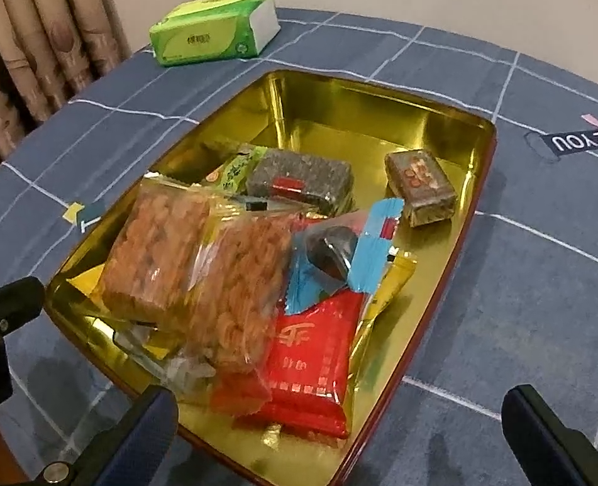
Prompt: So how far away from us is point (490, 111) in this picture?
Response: roughly 303 mm

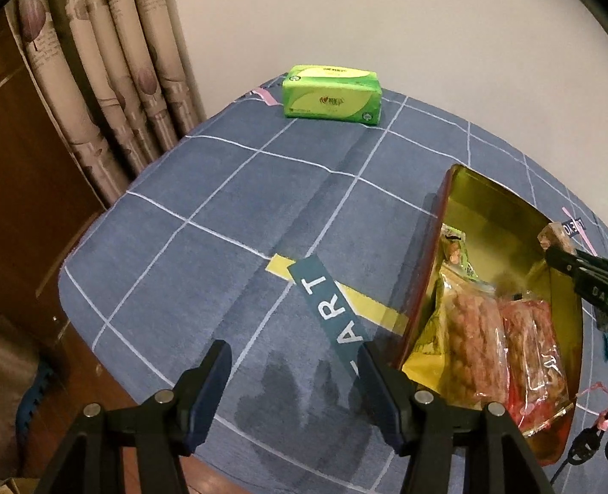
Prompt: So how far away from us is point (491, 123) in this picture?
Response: roughly 361 mm

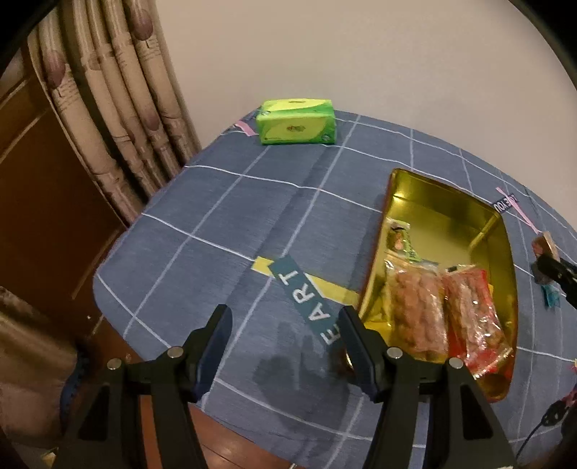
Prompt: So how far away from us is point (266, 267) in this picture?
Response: roughly 231 mm

